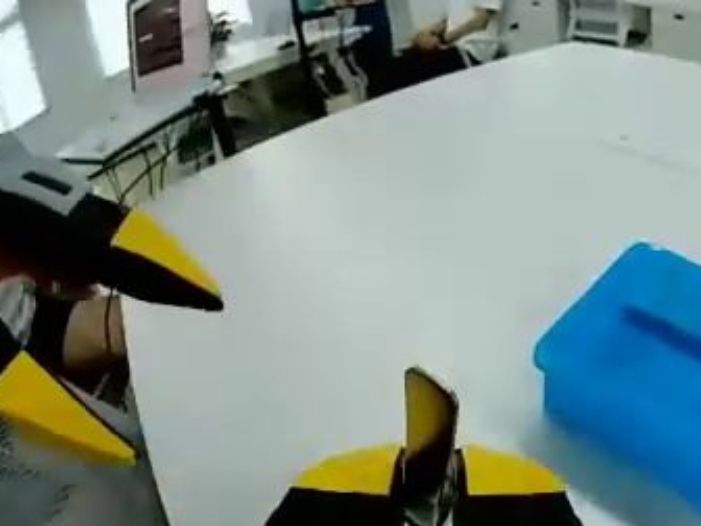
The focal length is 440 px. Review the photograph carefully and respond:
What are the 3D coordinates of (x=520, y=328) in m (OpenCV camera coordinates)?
(0.115, 0.047, 0.283)

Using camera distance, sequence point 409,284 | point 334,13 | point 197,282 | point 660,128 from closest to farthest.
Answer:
1. point 197,282
2. point 409,284
3. point 660,128
4. point 334,13

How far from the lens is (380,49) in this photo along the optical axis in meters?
2.393

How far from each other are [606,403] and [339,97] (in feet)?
7.869

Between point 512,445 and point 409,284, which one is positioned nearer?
point 512,445

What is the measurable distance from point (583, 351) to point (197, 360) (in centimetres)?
28.4

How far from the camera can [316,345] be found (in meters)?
0.323

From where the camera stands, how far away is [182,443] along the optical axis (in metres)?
0.273

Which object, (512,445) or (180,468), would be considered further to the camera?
(180,468)

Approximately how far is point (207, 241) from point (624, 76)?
0.791 m

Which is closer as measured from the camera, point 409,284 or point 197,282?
point 197,282

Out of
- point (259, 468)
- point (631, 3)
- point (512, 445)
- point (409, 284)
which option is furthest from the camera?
point (631, 3)

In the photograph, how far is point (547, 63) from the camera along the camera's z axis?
822mm

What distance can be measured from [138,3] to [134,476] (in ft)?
2.909

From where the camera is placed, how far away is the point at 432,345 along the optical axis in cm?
29.4

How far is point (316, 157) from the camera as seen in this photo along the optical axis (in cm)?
62.9

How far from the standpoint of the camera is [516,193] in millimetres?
422

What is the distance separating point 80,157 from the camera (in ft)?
2.015

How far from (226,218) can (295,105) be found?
225.1 centimetres

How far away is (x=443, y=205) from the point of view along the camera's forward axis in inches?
17.17

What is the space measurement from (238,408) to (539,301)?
0.227 m

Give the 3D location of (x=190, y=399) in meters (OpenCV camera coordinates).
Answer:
(-0.122, 0.102, 0.305)

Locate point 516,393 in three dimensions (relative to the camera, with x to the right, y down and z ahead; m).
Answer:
(0.097, 0.080, 0.243)
